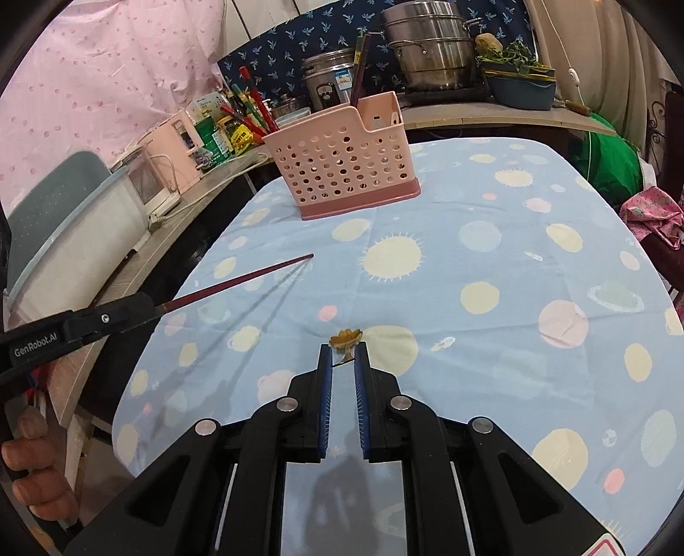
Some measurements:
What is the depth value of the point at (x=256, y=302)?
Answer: 11.9 inches
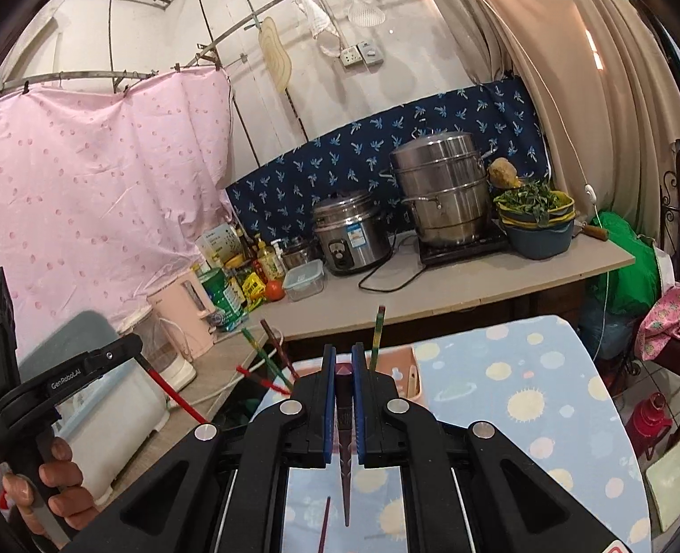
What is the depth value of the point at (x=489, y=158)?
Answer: 33.6 inches
